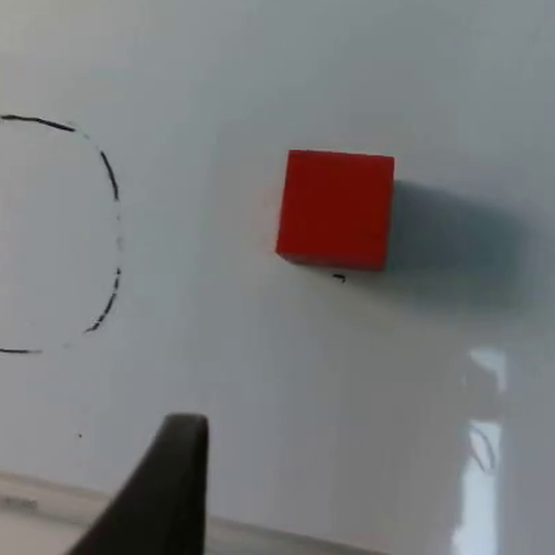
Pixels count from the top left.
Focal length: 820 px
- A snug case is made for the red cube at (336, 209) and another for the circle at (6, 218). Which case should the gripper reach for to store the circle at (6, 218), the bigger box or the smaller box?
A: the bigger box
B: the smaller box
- A
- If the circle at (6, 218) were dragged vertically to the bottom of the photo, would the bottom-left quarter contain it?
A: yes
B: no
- A
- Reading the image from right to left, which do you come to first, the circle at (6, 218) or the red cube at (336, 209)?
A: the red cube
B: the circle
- A
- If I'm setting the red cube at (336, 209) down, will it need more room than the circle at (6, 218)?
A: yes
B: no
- B
